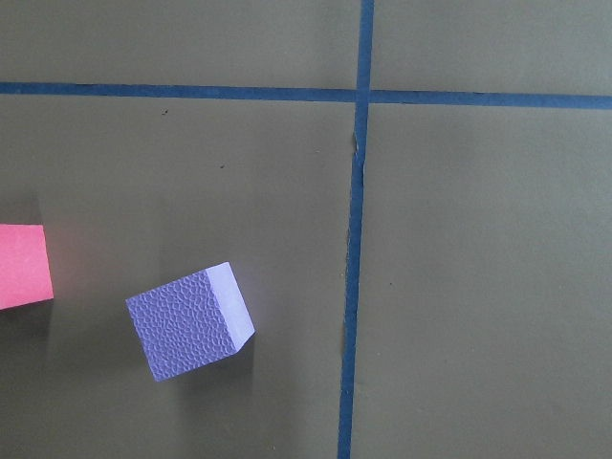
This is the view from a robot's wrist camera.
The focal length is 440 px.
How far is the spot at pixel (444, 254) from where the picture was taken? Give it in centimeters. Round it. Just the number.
35
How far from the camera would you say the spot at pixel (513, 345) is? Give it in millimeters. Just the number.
345
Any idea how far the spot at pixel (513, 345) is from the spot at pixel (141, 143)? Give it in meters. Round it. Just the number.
0.34
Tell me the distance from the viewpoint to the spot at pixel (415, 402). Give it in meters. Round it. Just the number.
0.35
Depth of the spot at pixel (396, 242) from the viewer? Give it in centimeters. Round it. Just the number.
35
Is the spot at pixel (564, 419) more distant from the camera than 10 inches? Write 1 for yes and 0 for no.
1
